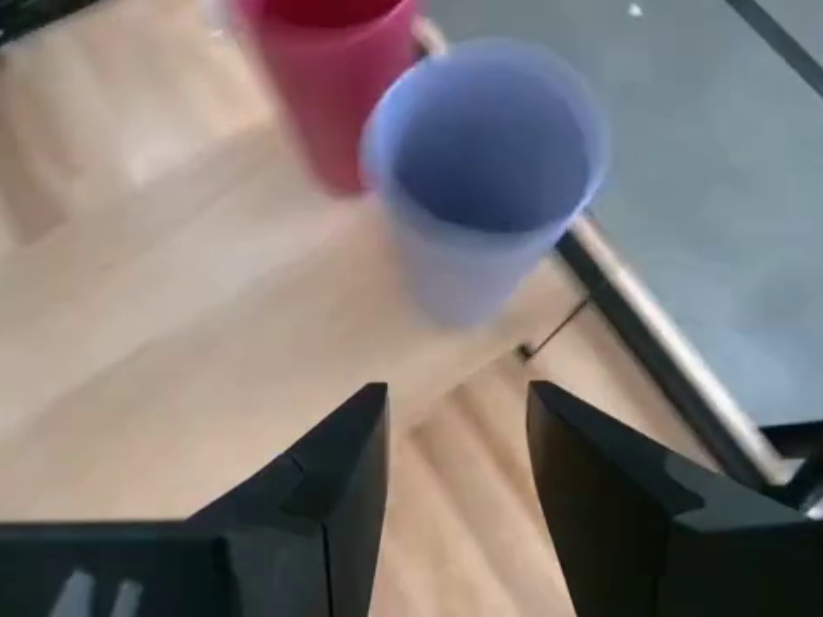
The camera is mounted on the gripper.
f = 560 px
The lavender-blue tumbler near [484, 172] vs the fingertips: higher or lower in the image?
Higher

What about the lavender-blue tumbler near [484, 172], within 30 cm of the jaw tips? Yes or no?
Yes

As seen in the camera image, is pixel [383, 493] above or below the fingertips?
Below

